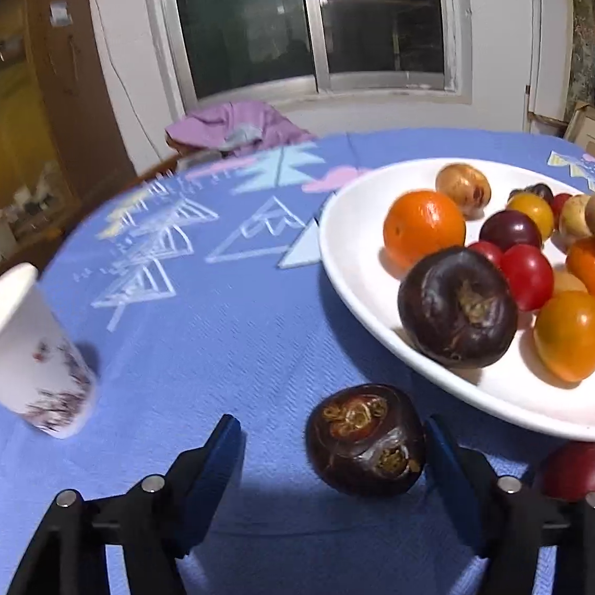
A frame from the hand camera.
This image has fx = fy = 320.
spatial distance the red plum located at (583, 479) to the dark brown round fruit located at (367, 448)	3in.
